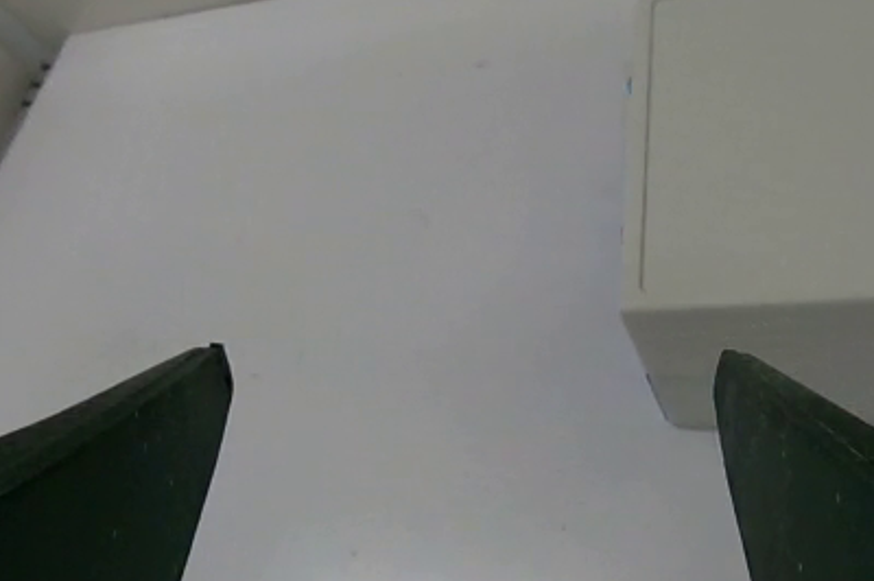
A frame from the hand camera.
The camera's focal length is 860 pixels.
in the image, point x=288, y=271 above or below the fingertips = above
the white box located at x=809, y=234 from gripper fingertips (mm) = 312
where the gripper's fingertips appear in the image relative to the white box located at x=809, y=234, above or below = below
